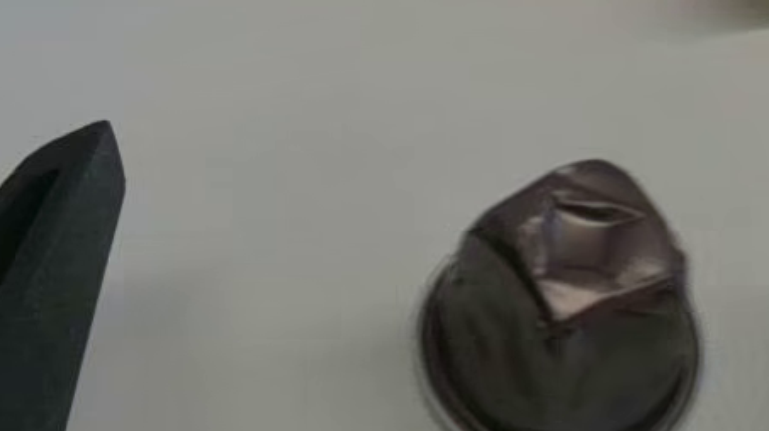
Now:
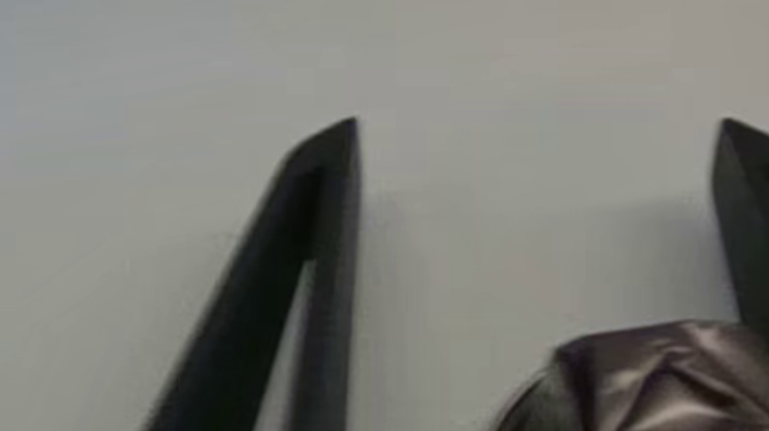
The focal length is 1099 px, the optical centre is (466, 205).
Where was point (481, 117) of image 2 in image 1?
[355, 48]
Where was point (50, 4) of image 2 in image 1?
out of view
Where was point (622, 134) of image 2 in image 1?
[473, 61]
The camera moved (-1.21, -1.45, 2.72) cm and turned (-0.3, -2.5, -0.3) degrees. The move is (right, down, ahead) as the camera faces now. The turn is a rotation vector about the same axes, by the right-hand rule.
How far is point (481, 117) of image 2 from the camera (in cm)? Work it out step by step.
Match in image 1: (355, 48)
Lens distortion: small
With the camera's turn undone = (355, 48) rotated by (0.3, 2.5, 0.3) degrees = (404, 42)
Shift in x = 404 - 481 = -77 px
Pixels from centre = 404 - 466 = -62 px
Depth = (focal length * move right - pixels from centre * move ahead) / shift = (1099 * (-1.21) - (-62) * 2.72) / (-77) = (-1329.79 - (-168.64)) / (-77) = -1161.15 / (-77) = 15.1 cm
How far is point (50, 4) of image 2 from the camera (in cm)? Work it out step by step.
Match in image 1: out of view, so can't triangulate
Depth ~ 16.6 cm
